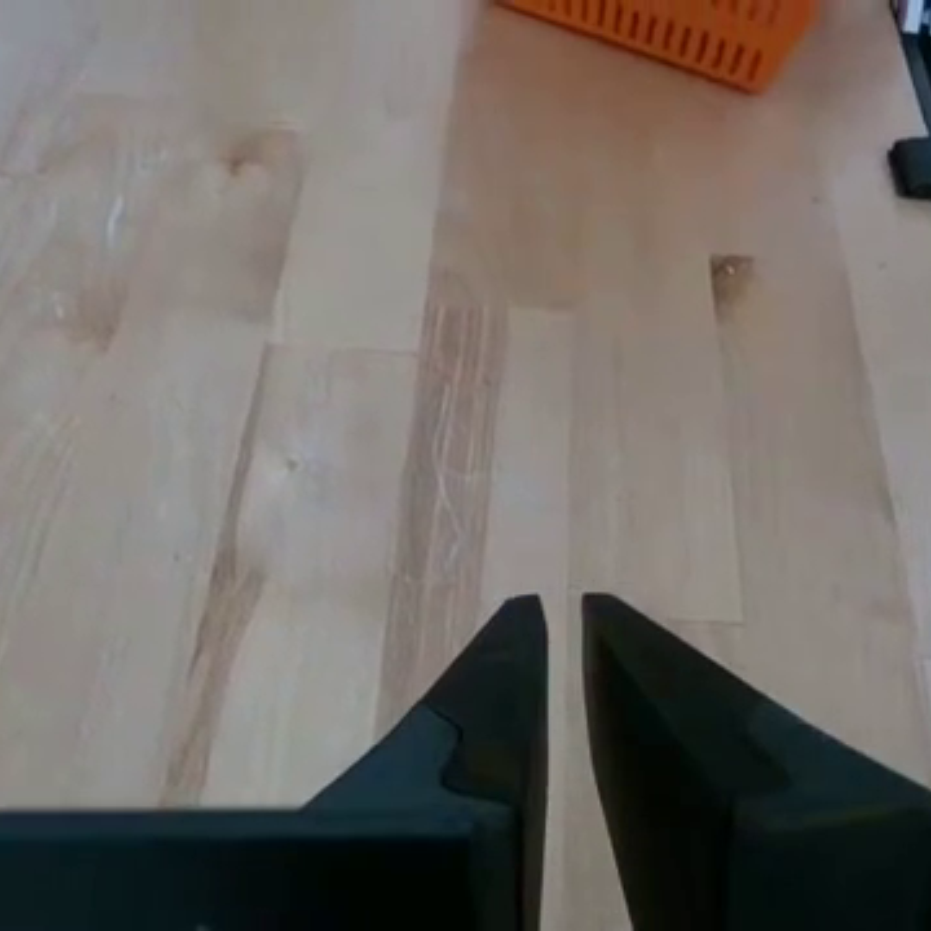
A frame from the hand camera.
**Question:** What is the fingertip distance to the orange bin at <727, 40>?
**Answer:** It measures 28.0 centimeters.

